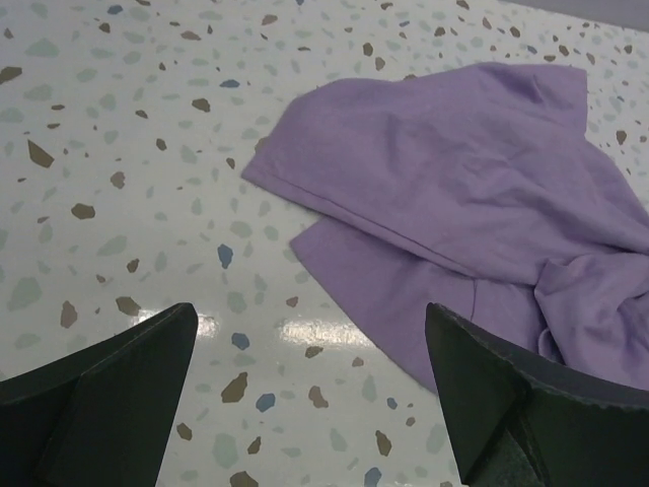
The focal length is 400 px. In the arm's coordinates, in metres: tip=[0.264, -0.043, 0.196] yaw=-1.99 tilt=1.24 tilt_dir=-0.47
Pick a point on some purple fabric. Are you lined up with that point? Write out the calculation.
Purple fabric: pixel (462, 190)
Spot straight below the gripper: (281, 365)
Error right in the picture: about 0.161 m
Error up in the picture: about 0.159 m
Picture right, in the arm's axes = (cos(yaw), sin(yaw)) = (cos(-1.99), sin(-1.99)) = (-0.407, -0.913)
Picture up, in the arm's axes = (-sin(yaw), cos(yaw)) = (0.913, -0.407)
Move = error right * picture right + error up * picture up = 0.161 * (-0.407, -0.913) + 0.159 * (0.913, -0.407) = (0.080, -0.212) m
Goal = tip + move = (0.264, -0.043) + (0.080, -0.212) = (0.344, -0.255) m
Length of the move = sqrt(0.080^2 + (-0.212)^2) = 0.227 m
Lined up (within 0.02 m)? 0.227 >= 0.02, so no
